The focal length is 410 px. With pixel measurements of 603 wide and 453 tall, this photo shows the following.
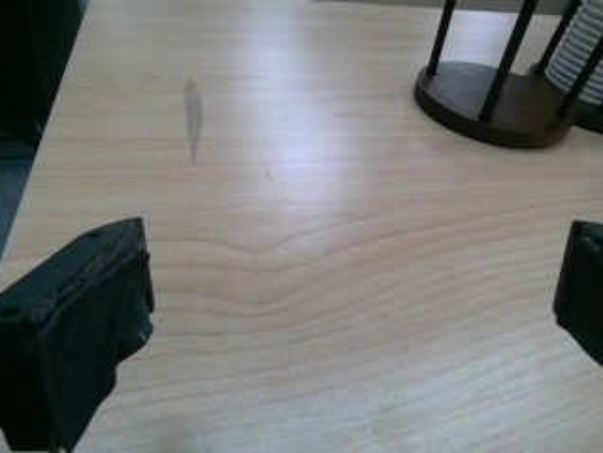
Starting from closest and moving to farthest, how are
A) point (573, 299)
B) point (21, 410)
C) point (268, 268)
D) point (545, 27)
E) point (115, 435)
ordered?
1. point (21, 410)
2. point (573, 299)
3. point (115, 435)
4. point (268, 268)
5. point (545, 27)

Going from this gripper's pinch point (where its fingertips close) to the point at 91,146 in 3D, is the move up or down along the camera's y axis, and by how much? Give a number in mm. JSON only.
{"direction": "up", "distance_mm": 46}

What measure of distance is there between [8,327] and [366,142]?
206 mm

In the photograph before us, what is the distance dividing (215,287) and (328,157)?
0.338 ft

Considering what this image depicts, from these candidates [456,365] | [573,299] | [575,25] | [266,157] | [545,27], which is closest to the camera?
[573,299]

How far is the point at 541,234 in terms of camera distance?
0.19m

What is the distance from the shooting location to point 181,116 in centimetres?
23.2

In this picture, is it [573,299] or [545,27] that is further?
[545,27]

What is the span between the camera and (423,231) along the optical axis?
184 mm

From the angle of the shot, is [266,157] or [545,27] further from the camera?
[545,27]

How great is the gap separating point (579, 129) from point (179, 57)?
0.944ft

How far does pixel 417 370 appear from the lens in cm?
13.3

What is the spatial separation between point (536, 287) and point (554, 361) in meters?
0.03

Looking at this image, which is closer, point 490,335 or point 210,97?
point 490,335

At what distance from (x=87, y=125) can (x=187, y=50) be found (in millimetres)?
120

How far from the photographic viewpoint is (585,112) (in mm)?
277

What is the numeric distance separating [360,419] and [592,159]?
0.24 metres

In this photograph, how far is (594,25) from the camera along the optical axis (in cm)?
26.9

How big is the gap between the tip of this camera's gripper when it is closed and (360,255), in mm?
58

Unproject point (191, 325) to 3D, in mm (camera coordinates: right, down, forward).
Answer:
(-36, 33, 136)

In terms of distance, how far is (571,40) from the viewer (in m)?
0.29

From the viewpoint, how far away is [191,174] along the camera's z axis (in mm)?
194

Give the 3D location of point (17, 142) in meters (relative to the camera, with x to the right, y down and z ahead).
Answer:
(-0.867, -0.257, 1.254)

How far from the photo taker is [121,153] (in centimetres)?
19.9

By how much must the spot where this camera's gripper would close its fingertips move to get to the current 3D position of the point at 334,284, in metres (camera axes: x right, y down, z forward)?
(0.000, 0.016, 0.044)

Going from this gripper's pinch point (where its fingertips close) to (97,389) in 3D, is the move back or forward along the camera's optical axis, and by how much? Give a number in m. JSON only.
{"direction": "back", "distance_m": 0.042}

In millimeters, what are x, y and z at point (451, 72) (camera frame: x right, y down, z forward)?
(111, -114, 298)
